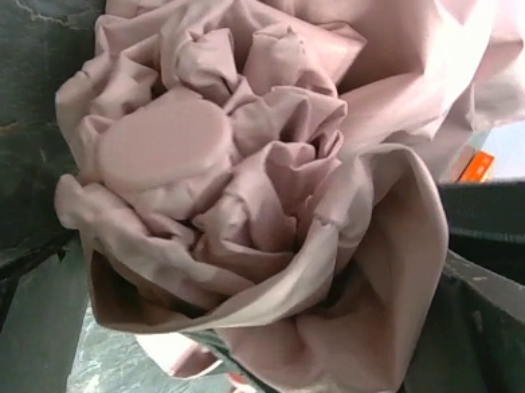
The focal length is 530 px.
**Question:** Does the pink fabric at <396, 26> lie closer than 10 centimeters to the tips of the claw? Write 1 for yes and 0 for no.
**Answer:** 1

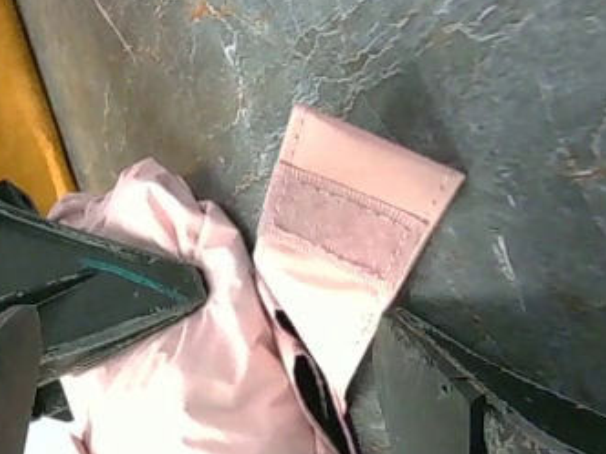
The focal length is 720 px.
**Question:** Does the pink fabric at <198, 440> lie closer than 7 centimeters to the tips of the claw? Write 1 for yes and 0 for no.
**Answer:** 1

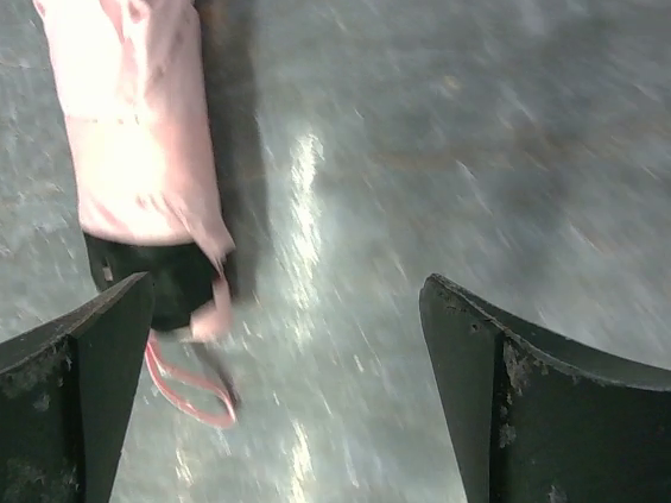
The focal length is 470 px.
**Question:** Does the pink fabric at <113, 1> lie closer than 10 centimeters to the tips of the claw? Write 1 for yes and 0 for no.
**Answer:** 0

